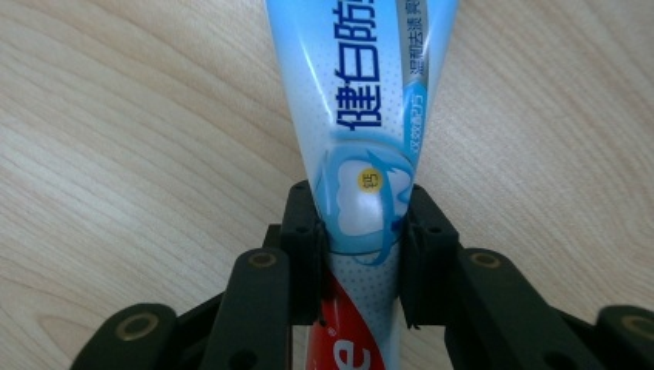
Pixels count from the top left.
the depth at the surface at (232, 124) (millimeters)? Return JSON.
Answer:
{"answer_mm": 118}
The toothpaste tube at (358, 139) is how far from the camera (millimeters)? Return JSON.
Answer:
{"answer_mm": 74}
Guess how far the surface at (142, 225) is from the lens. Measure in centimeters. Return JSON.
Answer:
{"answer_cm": 13}
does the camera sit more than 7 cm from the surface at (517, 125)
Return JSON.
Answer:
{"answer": true}
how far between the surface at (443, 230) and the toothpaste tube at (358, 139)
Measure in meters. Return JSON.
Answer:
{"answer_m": 0.03}
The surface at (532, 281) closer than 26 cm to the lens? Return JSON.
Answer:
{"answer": true}
